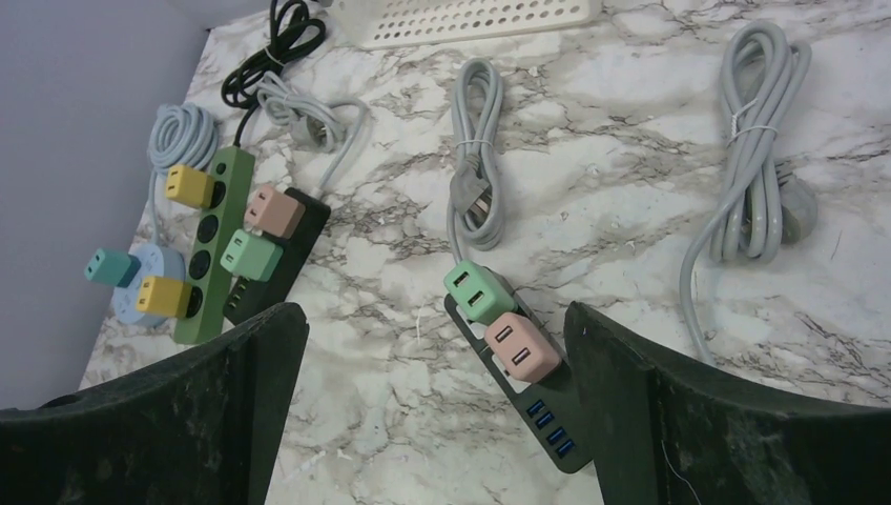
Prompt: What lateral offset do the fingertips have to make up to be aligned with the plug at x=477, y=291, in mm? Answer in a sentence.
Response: The side-to-side move that centers the gripper on the plug at x=477, y=291 is 25 millimetres right.

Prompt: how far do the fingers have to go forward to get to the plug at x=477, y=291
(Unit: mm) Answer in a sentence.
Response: The approach-axis offset between the TCP and the plug at x=477, y=291 is 97 millimetres.

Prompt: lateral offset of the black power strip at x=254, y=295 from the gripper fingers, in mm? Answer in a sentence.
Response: The off-center distance of the black power strip at x=254, y=295 from the gripper centerline is 197 millimetres left.

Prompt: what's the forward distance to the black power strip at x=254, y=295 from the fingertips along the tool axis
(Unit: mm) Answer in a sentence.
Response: Projected onto the approach axis, the distance from the fingertips to the black power strip at x=254, y=295 comes to 193 millimetres.

